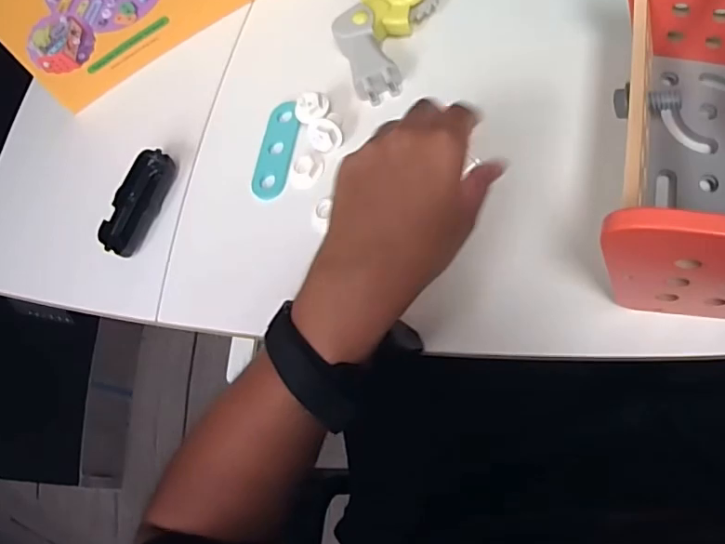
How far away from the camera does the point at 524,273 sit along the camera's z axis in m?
0.413

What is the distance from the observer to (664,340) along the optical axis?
366mm

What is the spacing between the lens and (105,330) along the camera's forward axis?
47.80 inches

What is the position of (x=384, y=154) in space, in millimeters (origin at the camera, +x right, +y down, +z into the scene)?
(12, -67, 324)

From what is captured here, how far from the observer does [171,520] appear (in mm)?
342

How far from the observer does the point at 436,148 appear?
31.8cm

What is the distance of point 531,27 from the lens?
494 mm

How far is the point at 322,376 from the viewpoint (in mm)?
314

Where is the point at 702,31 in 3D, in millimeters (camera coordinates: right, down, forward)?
(274, -198, 379)

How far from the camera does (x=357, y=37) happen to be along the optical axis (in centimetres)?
50.5

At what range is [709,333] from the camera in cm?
36.0

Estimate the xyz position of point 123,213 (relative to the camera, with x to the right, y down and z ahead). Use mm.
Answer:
(-253, -52, 559)
